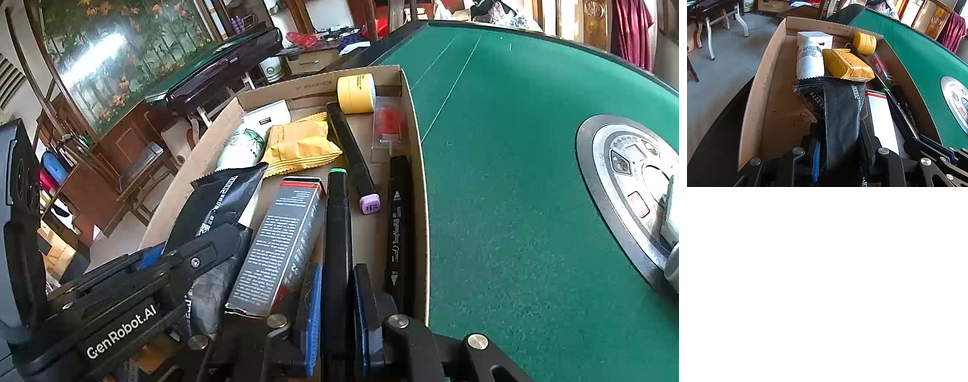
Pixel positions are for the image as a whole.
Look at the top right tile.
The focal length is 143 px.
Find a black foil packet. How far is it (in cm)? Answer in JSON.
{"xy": [839, 125], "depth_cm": 10.0}
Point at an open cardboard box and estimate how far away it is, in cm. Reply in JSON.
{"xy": [765, 83], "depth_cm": 14.8}
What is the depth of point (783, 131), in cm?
13.2
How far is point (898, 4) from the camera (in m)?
1.709
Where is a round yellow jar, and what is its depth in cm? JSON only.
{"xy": [865, 43], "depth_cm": 23.8}
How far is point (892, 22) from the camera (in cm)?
54.3
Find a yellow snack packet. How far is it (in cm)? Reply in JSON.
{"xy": [846, 62], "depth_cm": 17.2}
